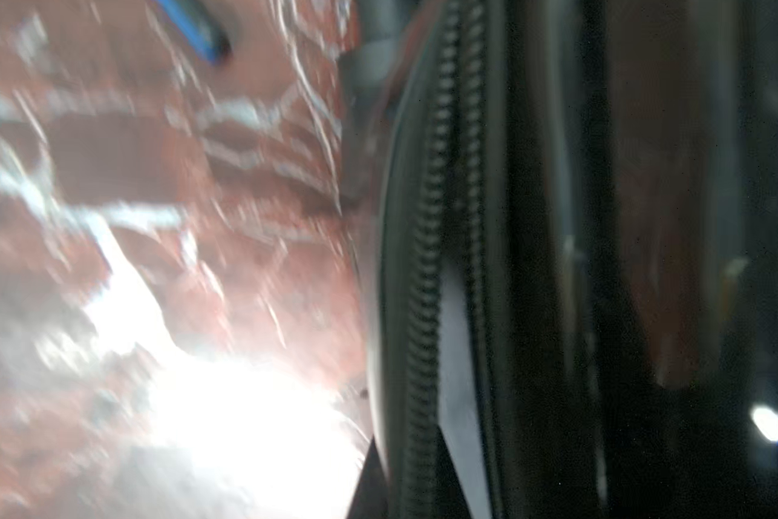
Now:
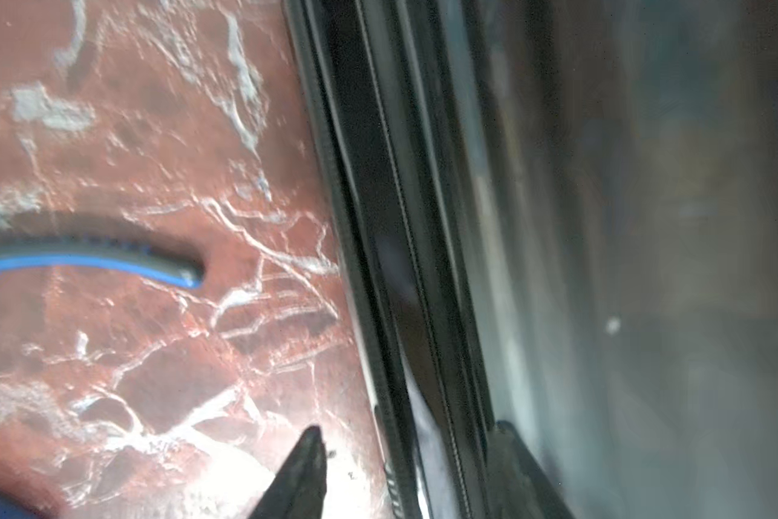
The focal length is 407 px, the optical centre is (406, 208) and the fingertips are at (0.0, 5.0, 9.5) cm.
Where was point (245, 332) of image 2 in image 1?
[231, 159]
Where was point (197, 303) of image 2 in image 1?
[196, 88]
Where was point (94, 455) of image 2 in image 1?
out of view
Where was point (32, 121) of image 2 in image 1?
out of view
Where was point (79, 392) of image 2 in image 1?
out of view
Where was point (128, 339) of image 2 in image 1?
[92, 71]
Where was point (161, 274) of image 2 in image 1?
[177, 13]
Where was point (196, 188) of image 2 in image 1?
out of view
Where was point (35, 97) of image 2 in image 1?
out of view
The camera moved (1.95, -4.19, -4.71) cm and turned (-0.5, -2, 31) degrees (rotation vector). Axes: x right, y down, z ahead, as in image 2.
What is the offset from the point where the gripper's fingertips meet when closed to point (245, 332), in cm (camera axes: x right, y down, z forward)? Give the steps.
Same point in image 1: (231, 159)
Lens distortion: small, but non-square pixels can throw off triangulation
Depth by eye ≈ 20.4 cm
Right of the camera ≈ -8.1 cm
Down from the camera ≈ 5.8 cm
From the fingertips = (right, down, depth) - fingertips = (-8.1, 5.8, 20.4) - (0.0, 5.0, 9.5) = (-8.1, 0.8, 10.9) cm
Between the fingers? no
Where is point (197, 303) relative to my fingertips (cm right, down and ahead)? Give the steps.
Same point in image 1: (196, 88)
Lens distortion: small, but non-square pixels can throw off triangulation
Depth by eye ≈ 19.7 cm
Right of the camera ≈ -10.1 cm
Down from the camera ≈ 4.3 cm
From the fingertips = (right, down, depth) - fingertips = (-10.1, 4.3, 19.7) - (0.0, 5.0, 9.5) = (-10.1, -0.7, 10.2) cm
Between the fingers? no
